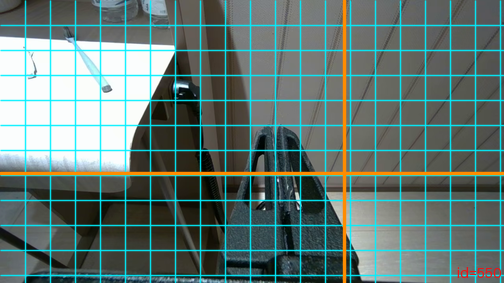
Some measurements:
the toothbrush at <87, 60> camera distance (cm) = 36.0
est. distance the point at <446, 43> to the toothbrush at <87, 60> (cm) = 82.3
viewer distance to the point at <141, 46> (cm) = 39.2
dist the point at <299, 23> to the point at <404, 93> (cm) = 41.8
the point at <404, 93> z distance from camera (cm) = 78.9
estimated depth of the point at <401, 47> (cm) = 67.5
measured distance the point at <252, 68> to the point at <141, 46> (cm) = 37.4
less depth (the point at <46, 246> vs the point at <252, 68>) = point at <252, 68>
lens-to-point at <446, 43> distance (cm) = 66.6
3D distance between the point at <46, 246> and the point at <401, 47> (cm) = 142.3
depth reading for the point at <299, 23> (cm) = 62.5
